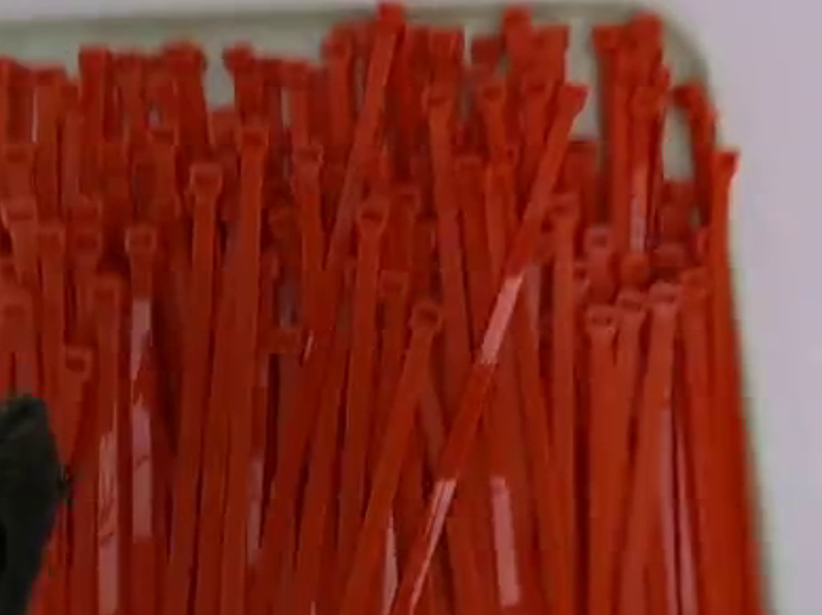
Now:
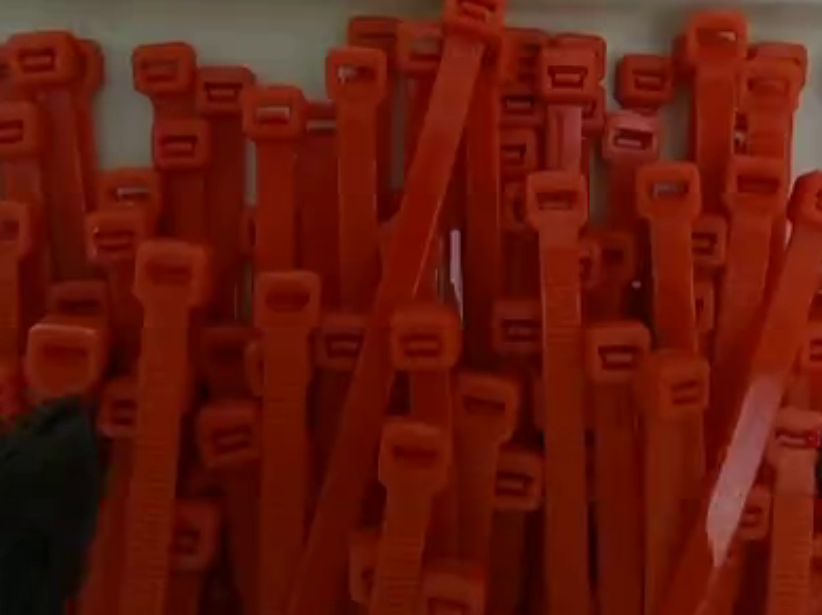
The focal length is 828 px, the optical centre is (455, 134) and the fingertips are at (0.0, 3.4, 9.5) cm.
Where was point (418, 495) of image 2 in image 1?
[375, 233]
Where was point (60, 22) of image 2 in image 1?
[184, 36]
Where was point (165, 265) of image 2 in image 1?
[250, 135]
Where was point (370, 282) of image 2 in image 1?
[348, 150]
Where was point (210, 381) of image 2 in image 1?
[272, 201]
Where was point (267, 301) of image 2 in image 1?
[298, 157]
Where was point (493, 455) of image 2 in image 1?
[411, 219]
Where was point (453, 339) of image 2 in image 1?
[389, 169]
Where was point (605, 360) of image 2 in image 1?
[462, 172]
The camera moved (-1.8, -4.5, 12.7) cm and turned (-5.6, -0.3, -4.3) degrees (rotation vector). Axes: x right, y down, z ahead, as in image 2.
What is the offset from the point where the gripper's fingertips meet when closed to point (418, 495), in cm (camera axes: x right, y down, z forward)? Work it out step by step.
Same point in image 1: (375, 233)
Lens distortion: small
Without the rotation = (375, 233) rotated by (5.6, 0.3, 4.3) degrees = (376, 146)
Shift in y = 146 - 495 = -349 px
Pixels from centre = 146 - 134 = 12 px
Depth = (focal length * move down - pixels from centre * move ahead) / shift = (828 * (-4.5) - 12 * 12.7) / (-349) = (-3726 - 152.4) / (-349) = -3878.4 / (-349) = 11.1 cm
Right of the camera = (x - centre x) * depth / focal length = (418 - 455) * 11.1 / 828 = -0.5 cm
Down from the camera = (y - centre y) * depth / focal length = (495 - 134) * 11.1 / 828 = 4.8 cm
Offset = (right, down, depth) - fingertips = (-0.5, 4.8, 11.1) - (0.0, 3.4, 9.5) = (-0.5, 1.4, 1.6) cm
Between the fingers? no
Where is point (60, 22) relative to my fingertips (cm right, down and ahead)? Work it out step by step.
Same point in image 1: (184, 36)
Lens distortion: small
Without the rotation = (184, 36) rotated by (5.6, 0.3, 4.3) degrees = (195, -67)
Shift in x = 195 - 60 = 135 px
Pixels from centre = 195 - 455 = -260 px
Depth = (focal length * move right - pixels from centre * move ahead) / shift = (828 * (-1.8) - (-260) * 12.7) / 135 = (-1490.4 - (-3302)) / 135 = 1811.6 / 135 = 13.4 cm
Right of the camera = (x - centre x) * depth / focal length = (60 - 455) * 13.4 / 828 = -6.4 cm
Down from the camera = (y - centre y) * depth / focal length = (22 - 134) * 13.4 / 828 = -1.8 cm
Offset = (right, down, depth) - fingertips = (-6.4, -1.8, 13.4) - (0.0, 3.4, 9.5) = (-6.4, -5.2, 3.9) cm
Between the fingers? no
